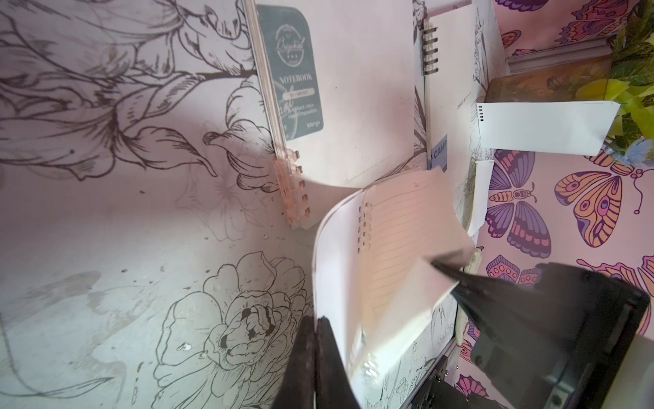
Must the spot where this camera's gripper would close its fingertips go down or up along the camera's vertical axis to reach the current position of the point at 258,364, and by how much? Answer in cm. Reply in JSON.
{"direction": "down", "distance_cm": 6.0}

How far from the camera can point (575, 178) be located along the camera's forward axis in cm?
56.0

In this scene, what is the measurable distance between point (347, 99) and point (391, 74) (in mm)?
70

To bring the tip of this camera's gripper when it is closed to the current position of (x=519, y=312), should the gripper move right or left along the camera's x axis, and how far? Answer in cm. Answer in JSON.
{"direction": "right", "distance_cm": 13.2}

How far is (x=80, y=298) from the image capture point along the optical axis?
94mm

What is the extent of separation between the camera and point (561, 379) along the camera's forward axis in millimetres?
135

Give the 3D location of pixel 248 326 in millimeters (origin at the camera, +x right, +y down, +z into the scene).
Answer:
(-45, 79, 153)

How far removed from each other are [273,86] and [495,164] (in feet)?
2.526

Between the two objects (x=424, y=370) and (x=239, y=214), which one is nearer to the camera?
(x=239, y=214)

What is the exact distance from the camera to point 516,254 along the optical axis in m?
0.637

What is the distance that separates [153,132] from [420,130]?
0.278 m

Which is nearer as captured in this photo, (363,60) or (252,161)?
(252,161)

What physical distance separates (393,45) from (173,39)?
18.0cm

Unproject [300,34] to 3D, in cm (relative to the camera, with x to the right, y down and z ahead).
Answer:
(-0.9, -9.3, 13.7)

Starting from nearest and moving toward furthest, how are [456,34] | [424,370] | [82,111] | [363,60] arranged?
[82,111], [363,60], [456,34], [424,370]

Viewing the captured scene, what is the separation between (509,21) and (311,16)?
0.602m

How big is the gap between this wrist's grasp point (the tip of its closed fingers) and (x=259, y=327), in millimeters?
83

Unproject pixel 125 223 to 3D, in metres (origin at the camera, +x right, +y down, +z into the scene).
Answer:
(-0.083, 0.010, 0.100)

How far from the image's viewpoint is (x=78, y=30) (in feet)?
0.271

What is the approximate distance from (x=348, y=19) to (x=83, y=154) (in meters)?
0.170

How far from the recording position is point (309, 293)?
0.626 ft

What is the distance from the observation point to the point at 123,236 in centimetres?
10.1

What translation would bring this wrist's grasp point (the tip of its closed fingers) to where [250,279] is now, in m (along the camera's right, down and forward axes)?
(-0.043, -0.002, 0.054)

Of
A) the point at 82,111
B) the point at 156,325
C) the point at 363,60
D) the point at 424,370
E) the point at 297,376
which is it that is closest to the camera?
the point at 297,376

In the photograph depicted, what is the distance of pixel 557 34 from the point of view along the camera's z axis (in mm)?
518

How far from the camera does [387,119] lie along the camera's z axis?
217 mm

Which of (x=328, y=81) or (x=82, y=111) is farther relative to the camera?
(x=328, y=81)
